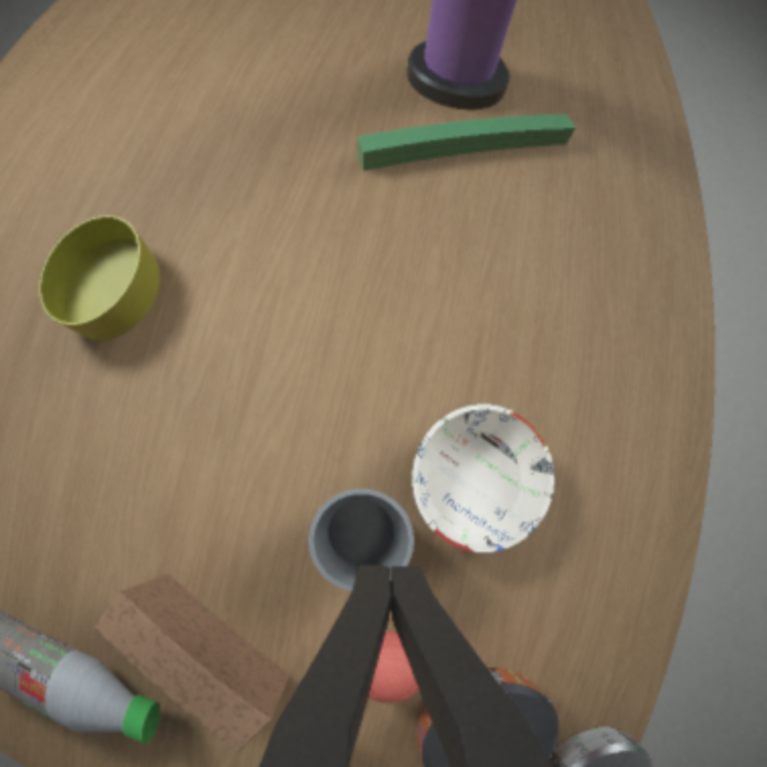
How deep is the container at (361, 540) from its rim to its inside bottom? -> 5.2 centimetres
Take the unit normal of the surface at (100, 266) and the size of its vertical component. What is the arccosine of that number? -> 0°
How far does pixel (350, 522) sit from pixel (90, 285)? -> 24.9 centimetres
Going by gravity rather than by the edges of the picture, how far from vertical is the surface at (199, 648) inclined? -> 1°
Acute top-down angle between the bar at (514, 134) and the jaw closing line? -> 18°
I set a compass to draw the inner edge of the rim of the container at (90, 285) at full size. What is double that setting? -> 7.9 centimetres
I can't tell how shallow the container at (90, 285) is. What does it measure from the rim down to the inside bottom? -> 3.0 centimetres
